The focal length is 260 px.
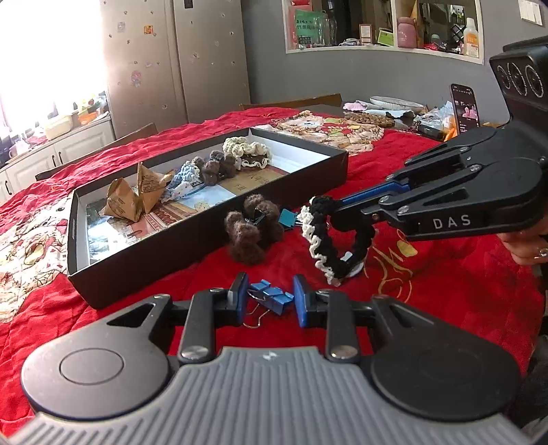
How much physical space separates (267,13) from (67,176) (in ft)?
4.85

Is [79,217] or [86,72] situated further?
[86,72]

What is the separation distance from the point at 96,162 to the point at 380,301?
63.7cm

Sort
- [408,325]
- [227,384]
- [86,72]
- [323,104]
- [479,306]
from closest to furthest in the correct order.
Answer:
[227,384]
[408,325]
[479,306]
[323,104]
[86,72]

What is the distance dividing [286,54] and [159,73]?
2.452 feet

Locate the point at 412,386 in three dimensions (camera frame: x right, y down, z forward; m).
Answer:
(0.032, 0.039, 0.042)

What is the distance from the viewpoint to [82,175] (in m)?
0.45

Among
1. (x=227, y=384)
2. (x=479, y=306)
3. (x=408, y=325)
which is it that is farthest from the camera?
(x=479, y=306)

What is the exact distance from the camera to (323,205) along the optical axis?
0.18 meters

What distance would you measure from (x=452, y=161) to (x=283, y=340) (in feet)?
0.55

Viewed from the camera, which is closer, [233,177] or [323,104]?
[233,177]

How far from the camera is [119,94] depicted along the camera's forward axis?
3.641 feet

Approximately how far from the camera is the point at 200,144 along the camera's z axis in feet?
1.30

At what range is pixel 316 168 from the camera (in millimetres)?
267

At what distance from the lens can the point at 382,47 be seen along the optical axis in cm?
82.5

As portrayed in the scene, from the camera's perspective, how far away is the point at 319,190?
0.937 feet

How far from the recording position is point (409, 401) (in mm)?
38

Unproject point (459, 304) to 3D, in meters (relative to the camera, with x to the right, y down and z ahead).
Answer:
(0.141, 0.065, 0.143)

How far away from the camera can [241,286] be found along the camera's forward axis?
0.12 m

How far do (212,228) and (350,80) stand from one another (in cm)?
114.4

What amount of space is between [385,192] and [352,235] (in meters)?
0.07

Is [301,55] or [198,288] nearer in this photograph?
[198,288]

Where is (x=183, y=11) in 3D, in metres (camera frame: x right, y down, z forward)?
(-0.518, -1.223, 1.073)
